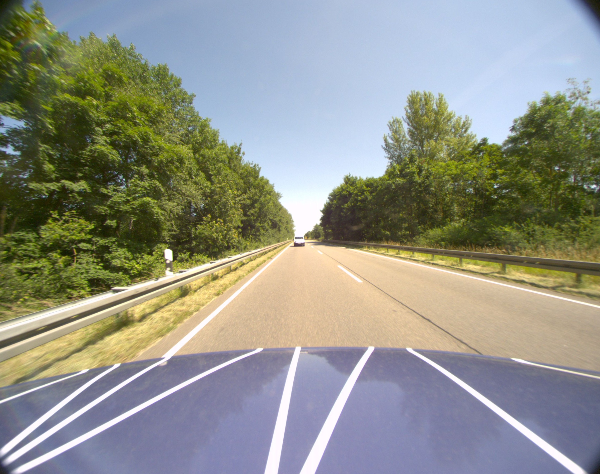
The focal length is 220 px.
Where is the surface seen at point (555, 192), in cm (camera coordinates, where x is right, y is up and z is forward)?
(1491, 260, 1278)

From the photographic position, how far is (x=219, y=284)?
7467mm

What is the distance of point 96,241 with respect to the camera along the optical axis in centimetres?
922

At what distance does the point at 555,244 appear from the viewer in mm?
10917

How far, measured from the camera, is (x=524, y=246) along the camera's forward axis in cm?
1166

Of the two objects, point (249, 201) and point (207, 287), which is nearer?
point (207, 287)

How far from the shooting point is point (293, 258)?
662 inches

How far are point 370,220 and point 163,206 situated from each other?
25.6 meters

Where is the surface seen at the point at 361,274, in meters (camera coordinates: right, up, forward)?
(2.58, -1.59, 9.06)

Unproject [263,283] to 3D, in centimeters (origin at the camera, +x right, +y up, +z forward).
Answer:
(-133, -171, 784)

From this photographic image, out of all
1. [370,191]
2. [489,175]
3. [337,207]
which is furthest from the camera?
[337,207]

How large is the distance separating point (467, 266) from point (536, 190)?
10.1 metres

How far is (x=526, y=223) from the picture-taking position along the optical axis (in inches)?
521

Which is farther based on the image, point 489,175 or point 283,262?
point 489,175

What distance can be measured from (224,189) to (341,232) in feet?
115

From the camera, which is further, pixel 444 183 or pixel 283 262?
pixel 444 183

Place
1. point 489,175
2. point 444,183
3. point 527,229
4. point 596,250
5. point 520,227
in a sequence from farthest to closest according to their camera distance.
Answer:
point 444,183
point 489,175
point 520,227
point 527,229
point 596,250

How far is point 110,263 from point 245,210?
20781mm

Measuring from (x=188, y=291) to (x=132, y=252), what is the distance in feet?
21.2

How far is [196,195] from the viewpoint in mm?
15195

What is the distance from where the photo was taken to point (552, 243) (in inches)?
429

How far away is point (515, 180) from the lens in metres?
16.8

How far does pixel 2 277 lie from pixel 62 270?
114 centimetres
